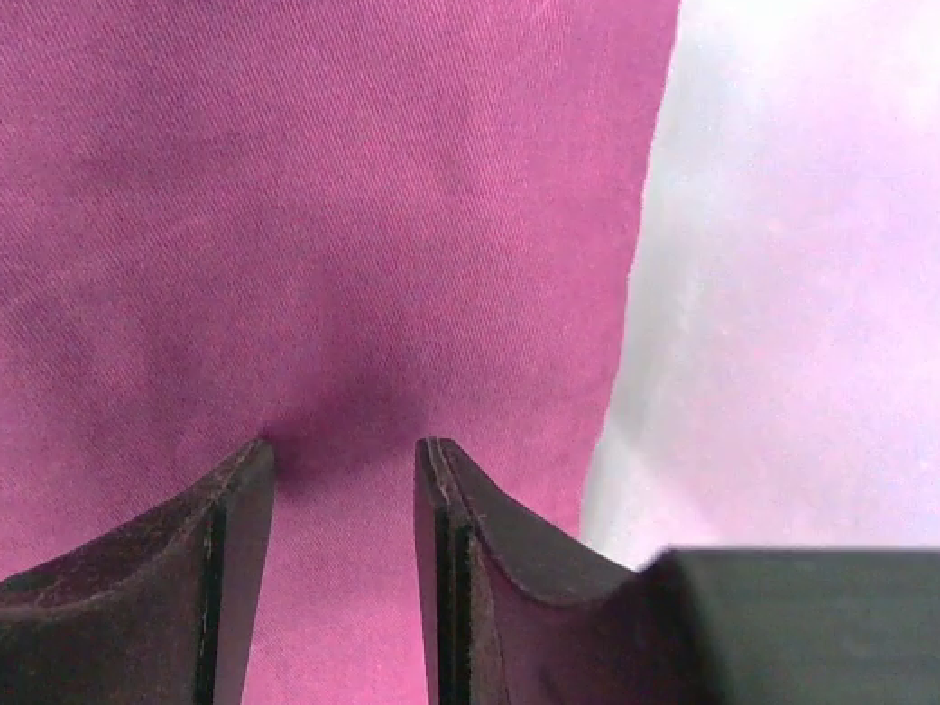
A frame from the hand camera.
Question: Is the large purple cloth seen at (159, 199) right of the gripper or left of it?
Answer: left

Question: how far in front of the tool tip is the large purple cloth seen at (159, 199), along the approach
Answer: 2.1 cm

